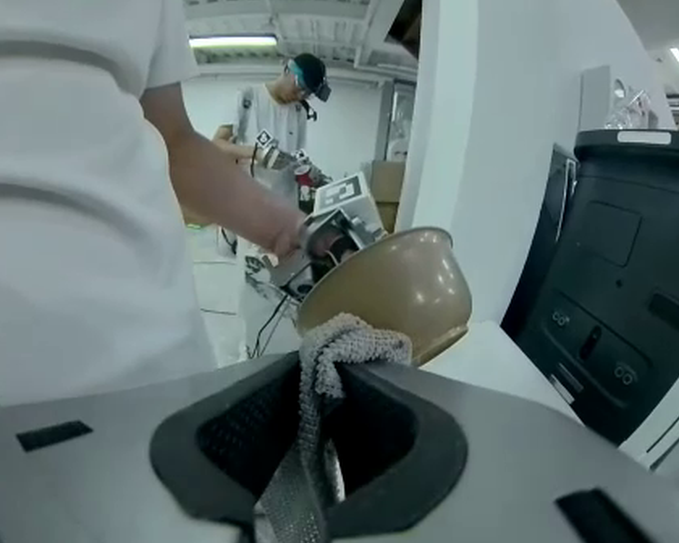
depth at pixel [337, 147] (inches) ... 119.0
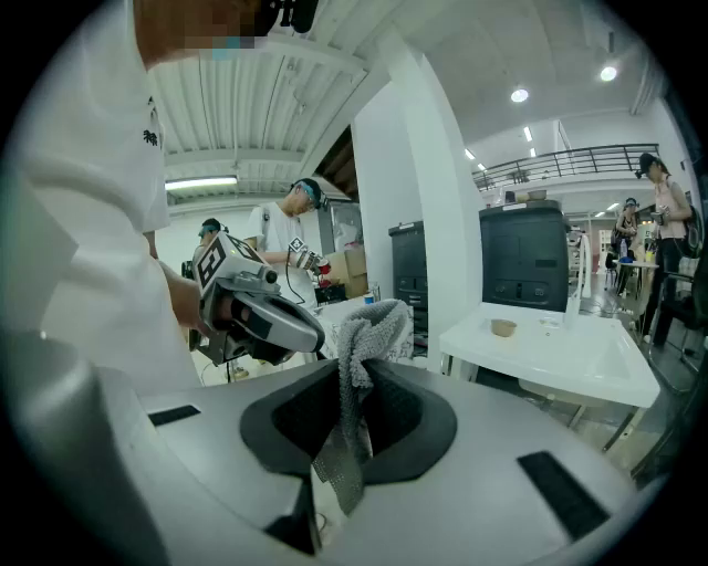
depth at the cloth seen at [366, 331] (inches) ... 4.0
